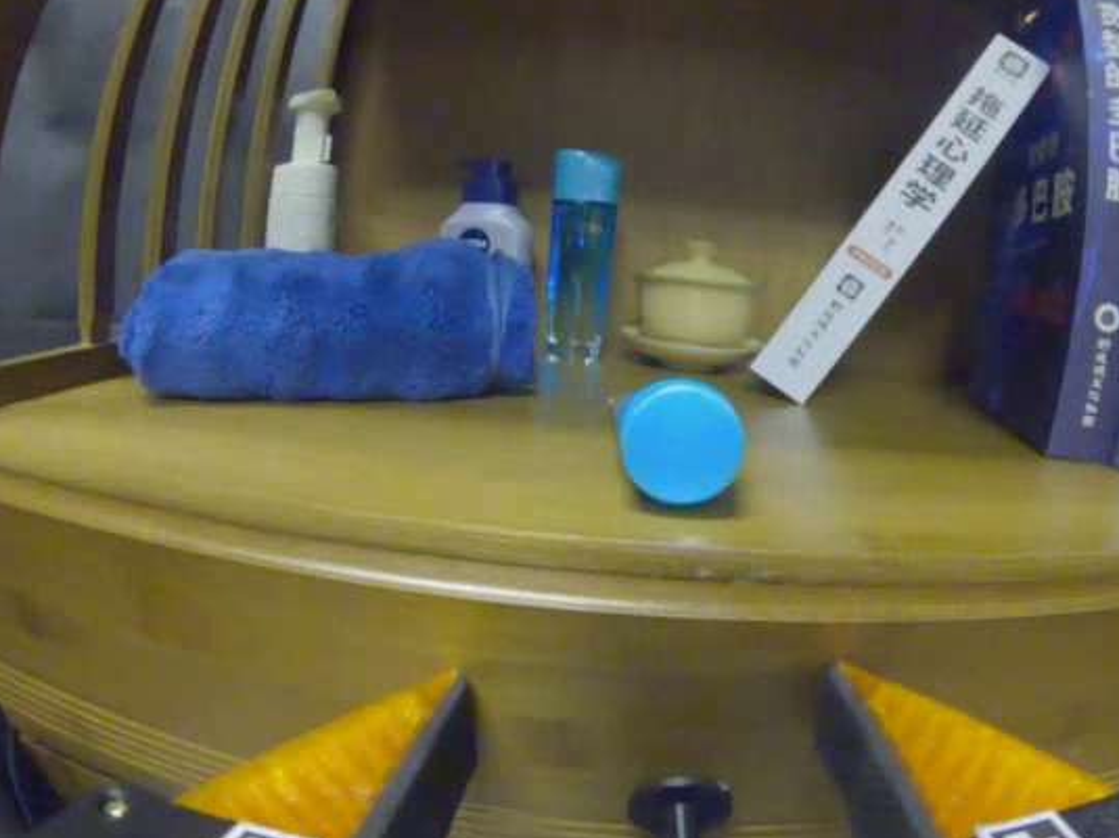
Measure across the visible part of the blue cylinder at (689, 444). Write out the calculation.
Actual size ≈ 3.0 cm
Opposite edges: (620, 444), (745, 444)
Apparent size = 745 - 620 = 125 px
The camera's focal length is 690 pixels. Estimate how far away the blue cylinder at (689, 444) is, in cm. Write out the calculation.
Depth = focal length * actual size / apparent size = 690 * 3.0 / 125 = 16.6 cm
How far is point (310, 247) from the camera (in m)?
0.372
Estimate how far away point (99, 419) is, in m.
0.182
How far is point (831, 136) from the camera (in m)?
0.448
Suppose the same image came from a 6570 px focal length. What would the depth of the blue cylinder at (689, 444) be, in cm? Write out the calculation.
Depth = focal length * actual size / apparent size = 6570 * 3.0 / 125 = 157.7 cm
